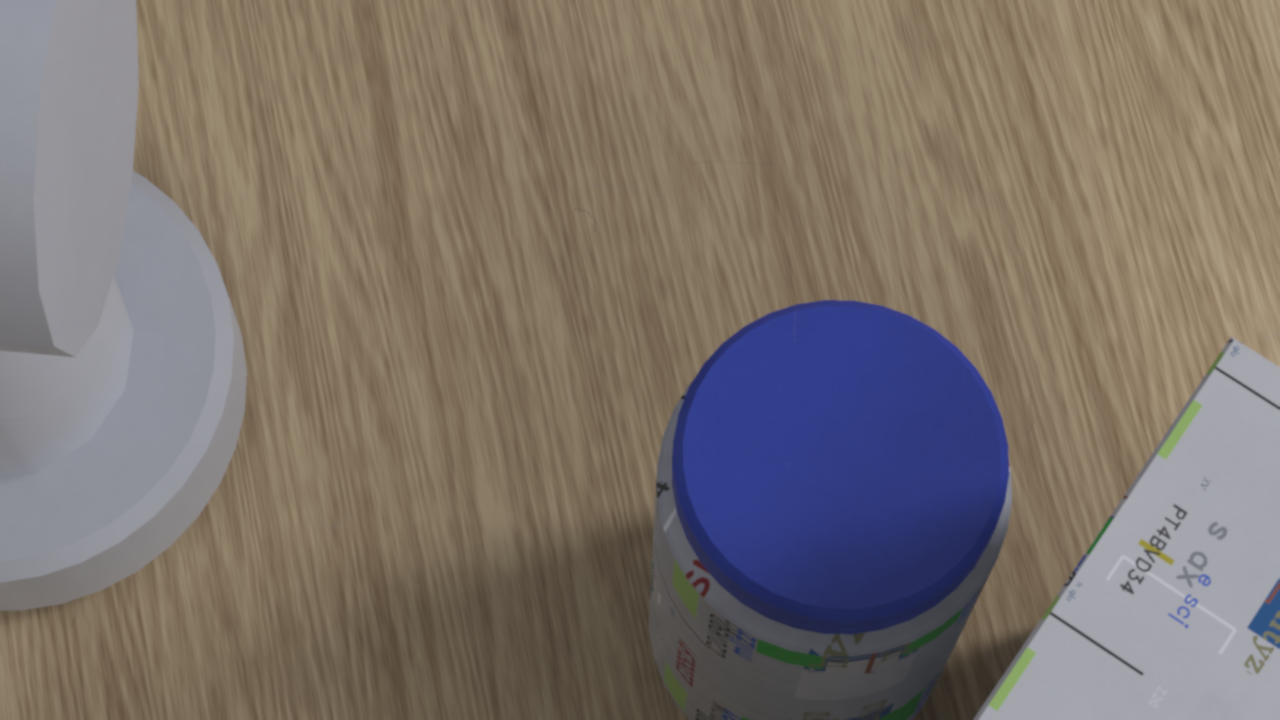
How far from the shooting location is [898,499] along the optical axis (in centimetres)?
57.6

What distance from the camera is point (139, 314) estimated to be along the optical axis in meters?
0.70

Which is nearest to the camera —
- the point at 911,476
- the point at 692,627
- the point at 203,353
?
the point at 911,476

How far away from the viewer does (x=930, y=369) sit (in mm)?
585

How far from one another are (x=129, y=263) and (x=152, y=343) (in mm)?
22

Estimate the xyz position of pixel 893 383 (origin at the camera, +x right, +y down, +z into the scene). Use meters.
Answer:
(0.052, 0.005, 0.584)

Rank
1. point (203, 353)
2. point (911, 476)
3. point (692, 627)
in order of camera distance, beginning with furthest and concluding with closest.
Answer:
point (203, 353)
point (692, 627)
point (911, 476)

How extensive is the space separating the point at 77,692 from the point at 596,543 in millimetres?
135

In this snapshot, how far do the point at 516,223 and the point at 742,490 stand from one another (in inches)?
7.59

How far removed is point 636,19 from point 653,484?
0.435 ft

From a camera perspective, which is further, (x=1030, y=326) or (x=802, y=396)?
(x=1030, y=326)

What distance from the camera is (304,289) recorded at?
743 mm

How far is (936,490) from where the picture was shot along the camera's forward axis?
577 millimetres

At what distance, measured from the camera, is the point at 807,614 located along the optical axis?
22.41 inches

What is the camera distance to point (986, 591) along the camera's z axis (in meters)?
0.72

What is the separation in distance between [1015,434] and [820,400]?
16.1cm

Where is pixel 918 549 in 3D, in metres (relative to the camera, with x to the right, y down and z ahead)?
(0.056, 0.038, 0.572)

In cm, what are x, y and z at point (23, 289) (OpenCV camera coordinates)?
(-11.7, -1.3, 53.5)

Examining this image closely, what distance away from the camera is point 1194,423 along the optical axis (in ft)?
1.67

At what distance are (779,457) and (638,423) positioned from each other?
0.16m

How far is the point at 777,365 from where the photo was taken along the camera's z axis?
1.920ft

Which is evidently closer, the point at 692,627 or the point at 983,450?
the point at 983,450

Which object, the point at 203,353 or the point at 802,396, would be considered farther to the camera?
the point at 203,353
